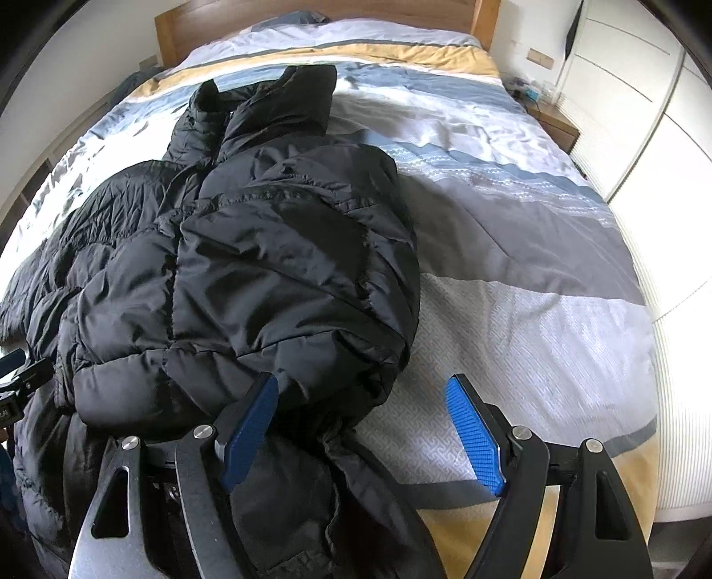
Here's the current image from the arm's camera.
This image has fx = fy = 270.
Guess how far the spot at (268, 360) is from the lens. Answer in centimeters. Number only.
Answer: 13.7
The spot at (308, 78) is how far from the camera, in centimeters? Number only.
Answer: 30.0
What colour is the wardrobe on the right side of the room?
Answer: The wardrobe is white.
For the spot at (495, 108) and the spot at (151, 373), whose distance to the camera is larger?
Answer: spot at (495, 108)
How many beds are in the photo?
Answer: There is one bed.
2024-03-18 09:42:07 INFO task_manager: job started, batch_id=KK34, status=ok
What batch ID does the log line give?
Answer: KK34
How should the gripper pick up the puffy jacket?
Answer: Pinch the collar and lift gently.
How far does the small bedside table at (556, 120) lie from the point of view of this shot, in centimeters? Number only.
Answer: 83.6
